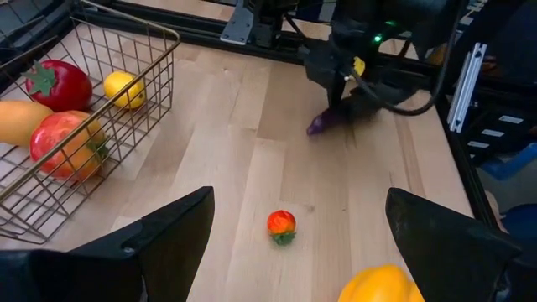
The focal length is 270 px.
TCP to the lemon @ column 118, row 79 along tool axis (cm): 29.8
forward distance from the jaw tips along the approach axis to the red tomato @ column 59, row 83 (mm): 263
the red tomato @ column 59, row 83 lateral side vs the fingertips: left
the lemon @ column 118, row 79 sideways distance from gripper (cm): left: 22.7
